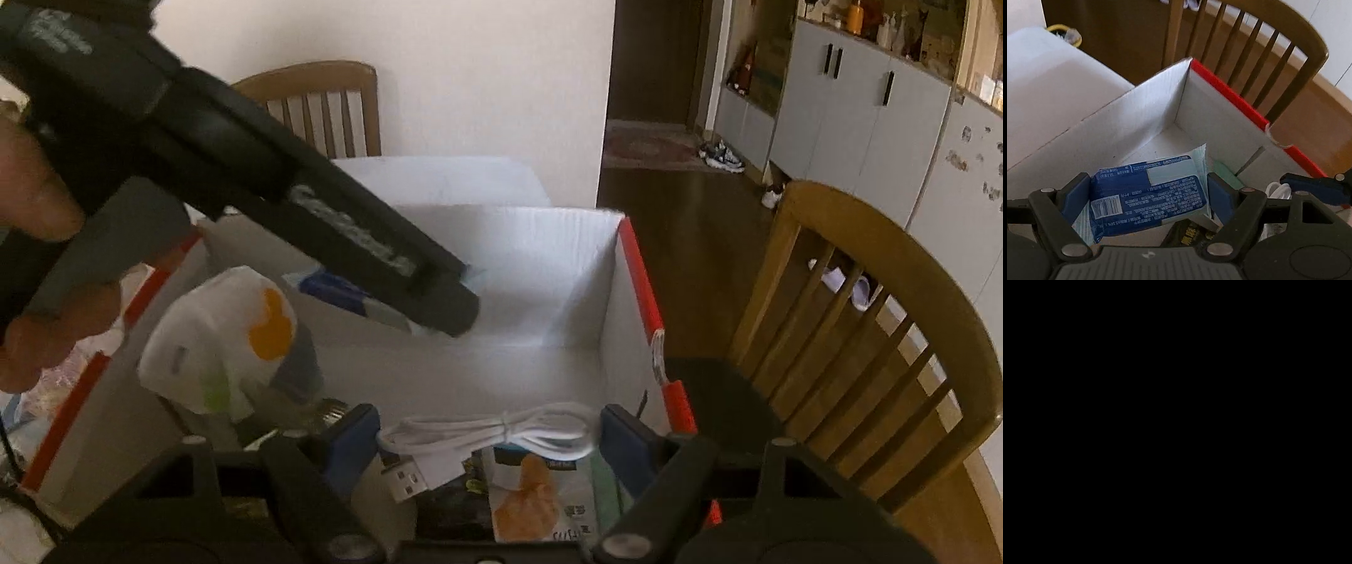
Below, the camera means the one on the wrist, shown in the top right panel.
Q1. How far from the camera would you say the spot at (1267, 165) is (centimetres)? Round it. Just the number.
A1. 23

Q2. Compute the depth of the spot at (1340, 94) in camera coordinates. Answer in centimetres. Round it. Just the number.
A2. 153

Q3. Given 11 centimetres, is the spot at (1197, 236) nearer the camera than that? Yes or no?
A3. No

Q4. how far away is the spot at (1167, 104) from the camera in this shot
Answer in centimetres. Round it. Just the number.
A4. 25

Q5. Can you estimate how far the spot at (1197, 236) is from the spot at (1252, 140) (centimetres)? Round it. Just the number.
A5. 10

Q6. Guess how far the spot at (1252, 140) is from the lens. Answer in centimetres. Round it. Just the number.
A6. 22

